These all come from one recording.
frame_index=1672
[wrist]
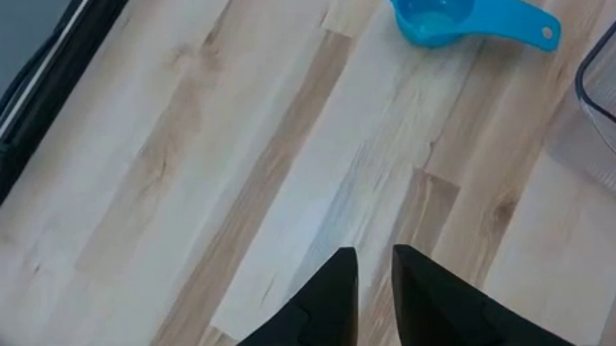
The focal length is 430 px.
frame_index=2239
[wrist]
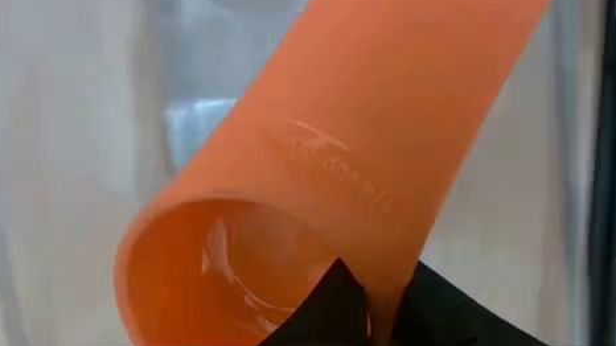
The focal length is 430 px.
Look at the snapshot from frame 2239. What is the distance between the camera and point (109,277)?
221 mm

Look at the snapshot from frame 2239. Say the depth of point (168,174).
218 mm

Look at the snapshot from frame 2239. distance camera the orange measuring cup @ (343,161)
95 mm

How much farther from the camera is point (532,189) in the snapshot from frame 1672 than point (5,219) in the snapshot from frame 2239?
102 mm

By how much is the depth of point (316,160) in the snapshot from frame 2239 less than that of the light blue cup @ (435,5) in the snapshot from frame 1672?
261 mm

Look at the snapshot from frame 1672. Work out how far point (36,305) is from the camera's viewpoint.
369 mm

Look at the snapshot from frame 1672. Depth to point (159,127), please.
391 mm

